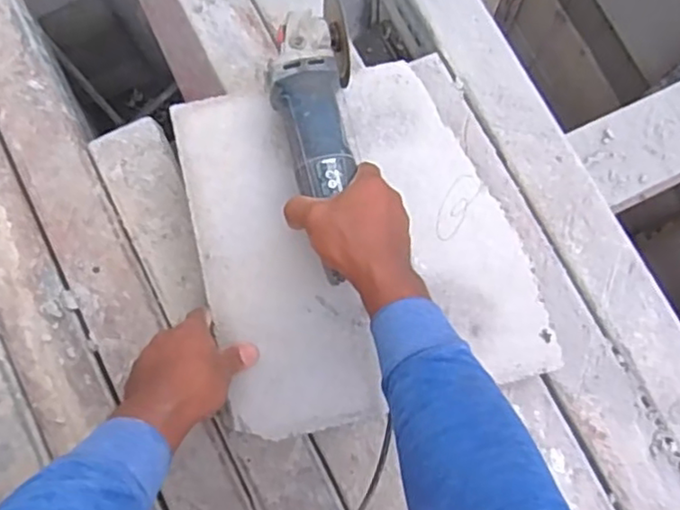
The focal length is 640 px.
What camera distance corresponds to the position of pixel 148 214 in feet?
2.293

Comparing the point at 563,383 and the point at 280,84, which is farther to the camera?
the point at 563,383

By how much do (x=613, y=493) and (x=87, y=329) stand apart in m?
0.562

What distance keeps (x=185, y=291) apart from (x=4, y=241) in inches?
7.92

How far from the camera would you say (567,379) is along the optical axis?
0.662 meters

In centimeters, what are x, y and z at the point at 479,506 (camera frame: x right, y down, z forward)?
(8.3, 15.0, 38.3)

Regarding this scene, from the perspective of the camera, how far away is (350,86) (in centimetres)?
67.7

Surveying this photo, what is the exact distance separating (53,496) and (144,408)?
104 millimetres

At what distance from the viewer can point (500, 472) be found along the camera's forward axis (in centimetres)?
39.0

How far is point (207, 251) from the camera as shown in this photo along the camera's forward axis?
632mm

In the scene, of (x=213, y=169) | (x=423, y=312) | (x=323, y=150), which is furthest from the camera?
(x=213, y=169)

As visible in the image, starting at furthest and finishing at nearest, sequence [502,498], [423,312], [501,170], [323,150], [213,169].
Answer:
[501,170]
[213,169]
[323,150]
[423,312]
[502,498]

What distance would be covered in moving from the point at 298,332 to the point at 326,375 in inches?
1.95

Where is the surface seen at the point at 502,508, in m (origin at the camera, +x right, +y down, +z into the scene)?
(0.095, 0.149, 0.376)

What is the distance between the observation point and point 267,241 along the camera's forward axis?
63.5cm

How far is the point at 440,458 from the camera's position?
40.7 cm

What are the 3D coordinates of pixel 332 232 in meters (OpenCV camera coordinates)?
(-0.006, -0.019, 0.534)

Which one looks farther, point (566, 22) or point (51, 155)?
point (566, 22)

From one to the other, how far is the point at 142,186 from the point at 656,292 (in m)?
0.565

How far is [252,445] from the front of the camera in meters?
0.651

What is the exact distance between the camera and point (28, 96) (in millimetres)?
724

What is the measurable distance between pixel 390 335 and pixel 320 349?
160 mm
